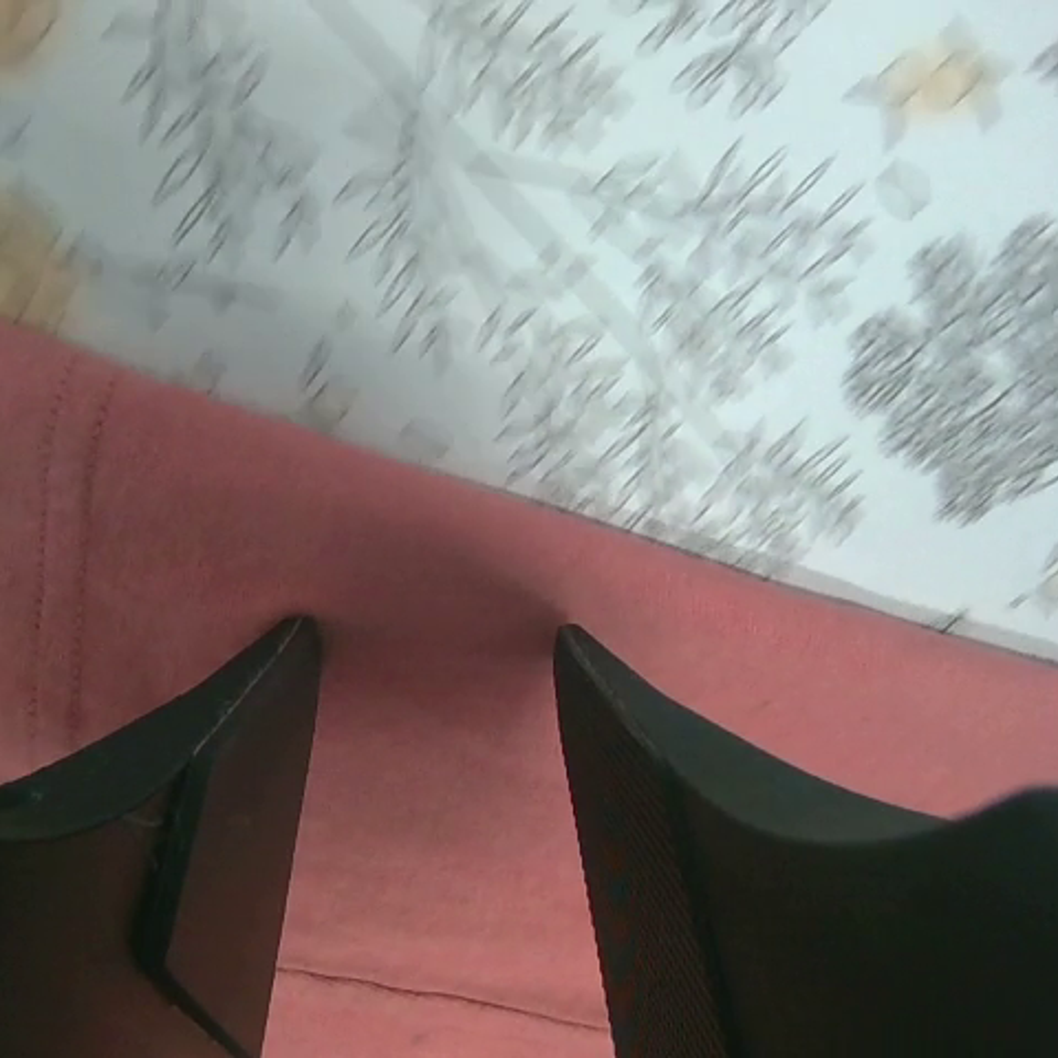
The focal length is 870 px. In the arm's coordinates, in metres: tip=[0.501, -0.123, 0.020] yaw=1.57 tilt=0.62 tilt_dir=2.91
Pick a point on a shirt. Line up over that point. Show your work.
Shirt: pixel (411, 882)
Where the gripper would land: (426, 636)
Error right in the picture ≈ -0.003 m
Error up in the picture ≈ -0.052 m
Picture right, in the arm's axes = (cos(yaw), sin(yaw)) = (cos(1.57), sin(1.57)) = (0.001, 1.000)
Picture up, in the arm's axes = (-sin(yaw), cos(yaw)) = (-1.000, 0.001)
Move = error right * picture right + error up * picture up = -0.003 * (0.001, 1.000) + (-0.052) * (-1.000, 0.001) = (0.052, -0.003) m
Target = tip + move = (0.501, -0.123) + (0.052, -0.003) = (0.553, -0.126) m
Distance to move = sqrt(0.052^2 + (-0.003)^2) = 0.052 m
Lined up before moving (within 0.02 m)? 0.052 >= 0.02, so no
